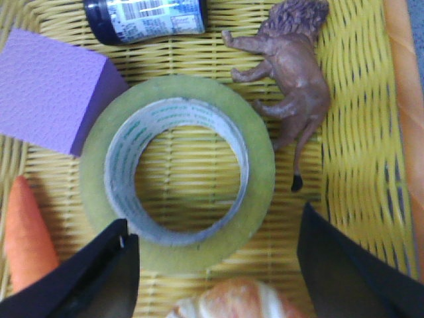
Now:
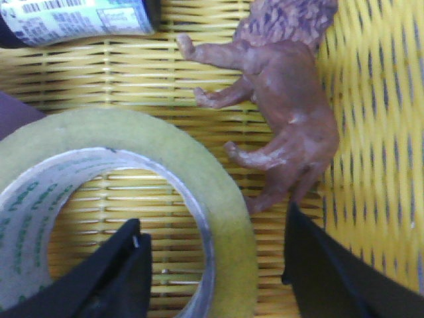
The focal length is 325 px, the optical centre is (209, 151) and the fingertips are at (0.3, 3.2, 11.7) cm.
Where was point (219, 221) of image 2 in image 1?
[252, 139]
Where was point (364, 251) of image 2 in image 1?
[347, 172]
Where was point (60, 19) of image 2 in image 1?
[147, 24]
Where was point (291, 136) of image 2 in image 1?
[297, 94]
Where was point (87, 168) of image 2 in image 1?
[164, 119]
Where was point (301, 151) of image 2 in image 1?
[304, 105]
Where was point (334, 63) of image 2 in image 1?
[327, 50]
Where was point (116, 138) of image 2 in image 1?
[188, 92]
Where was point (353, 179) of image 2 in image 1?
[340, 125]
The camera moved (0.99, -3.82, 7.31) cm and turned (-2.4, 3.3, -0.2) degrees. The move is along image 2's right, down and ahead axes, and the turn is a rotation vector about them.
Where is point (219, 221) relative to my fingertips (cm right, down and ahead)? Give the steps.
In image 1: (252, 139)
Lens distortion: small
Corrected for the turn = (252, 139) rotated by (2.4, -3.3, 0.2) degrees = (233, 126)
Shift in y = 126 - 221 = -95 px
Pixels from centre = 126 - 151 = -25 px
Depth = (focal length · move down - pixels from centre · move ahead) / shift = (325 · (-3.82) - (-25) · 7.31) / (-95) = (-1241.5 - (-182.75)) / (-95) = -1058.75 / (-95) = 11.1 cm
Right of the camera = (x - centre x) · depth / focal length = (219 - 209) · 11.1 / 325 = 0.3 cm
Down from the camera = (y - centre y) · depth / focal length = (221 - 151) · 11.1 / 325 = 2.4 cm
From the fingertips = (right, down, depth) - fingertips = (0.3, 2.4, 11.1) - (0.3, 3.2, 11.7) = (0.0, -0.8, -0.6) cm
Between the fingers? yes
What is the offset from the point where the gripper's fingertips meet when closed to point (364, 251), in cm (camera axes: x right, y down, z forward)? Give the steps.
In image 1: (347, 172)
Lens distortion: small
Corrected for the turn = (347, 172) rotated by (2.4, -3.3, 0.2) degrees = (325, 158)
Shift in y = 158 - 251 = -93 px
Pixels from centre = 158 - 151 = 7 px
Depth = (focal length · move down - pixels from centre · move ahead) / shift = (325 · (-3.82) - 7 · 7.31) / (-93) = (-1241.5 - 51.17) / (-93) = -1292.67 / (-93) = 13.9 cm
Right of the camera ≈ 6.5 cm
Down from the camera ≈ 4.2 cm
From the fingertips = (right, down, depth) - fingertips = (6.5, 4.2, 13.9) - (0.3, 3.2, 11.7) = (6.2, 1.0, 2.2) cm
Between the fingers? no
